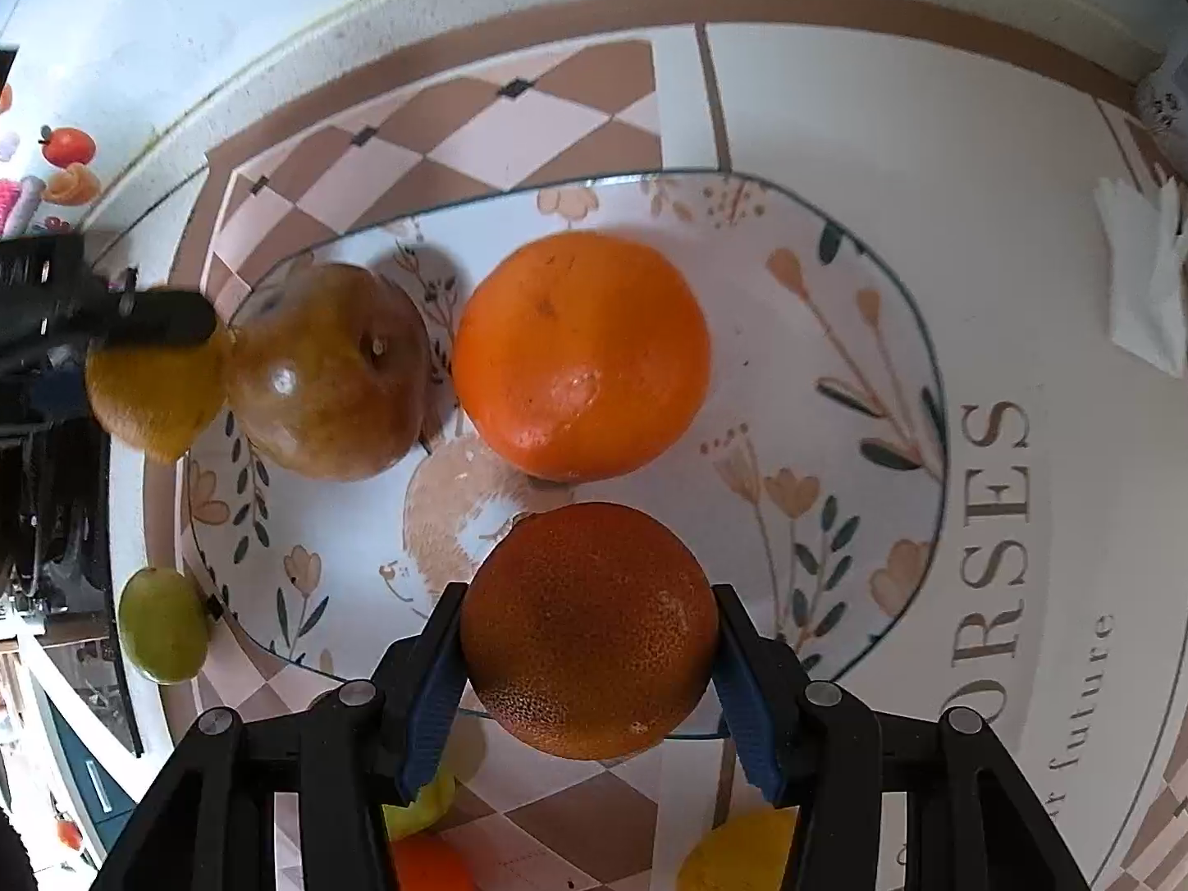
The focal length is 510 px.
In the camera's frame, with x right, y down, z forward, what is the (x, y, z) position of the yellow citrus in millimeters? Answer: [38, 114, 99]
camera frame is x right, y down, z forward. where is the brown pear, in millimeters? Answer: [-63, -23, 110]
